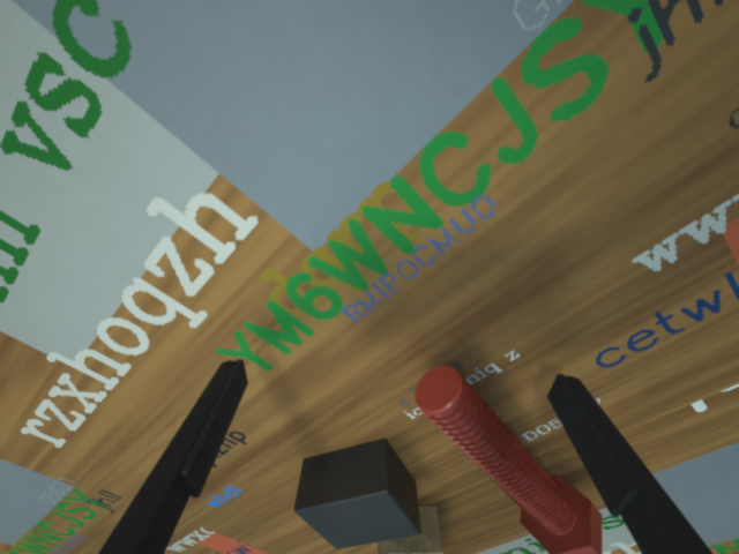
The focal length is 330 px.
Who's closer to the camera, pixel (704, 537) or the block at (358, 495)? Answer: The block at (358, 495).
What's the distance from my viewpoint to the bolt at (510, 465)? Answer: 4.0 in.
Is pixel (39, 185) nearer than 6 in to the camera or not? Answer: Yep.
Which is nearer to us in this shot, pixel (298, 521) or pixel (139, 84)? Answer: Pixel (139, 84).
quick check: pixel (724, 15) or pixel (6, 469) closer to cam? Answer: Pixel (724, 15).
Range to pixel (717, 82)? Answer: 2.6 in.
Measure the straight-line distance from the bolt at (510, 465) to the block at (358, 495). Answer: 2.0 in.
